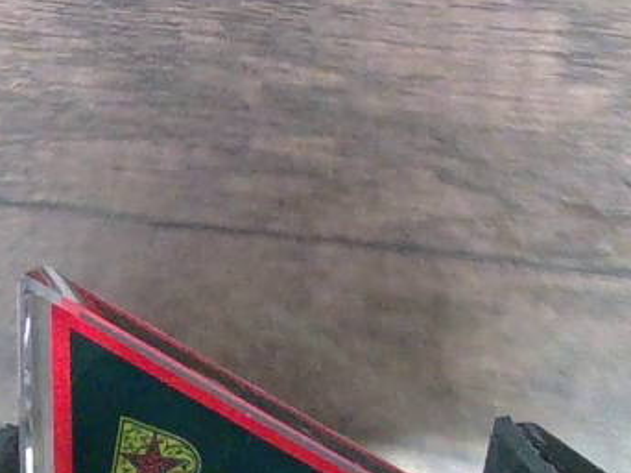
Question: Pixel [144, 381] is less than 200 millimeters from camera, true? Return a boolean.
Answer: True

Question: which is nearer, pixel [163, 351] or pixel [604, 276]
Answer: Pixel [163, 351].

Question: Please report the distance between the lens and pixel [404, 45].
Answer: 107 millimeters.

Question: How much distance separates the camera from pixel [462, 255]?
Answer: 110 millimeters.

Question: camera to pixel [320, 316] distance pls
Answer: 110 millimeters.

Question: What's the distance to pixel [595, 32] from the camera position?
Answer: 106 millimeters.

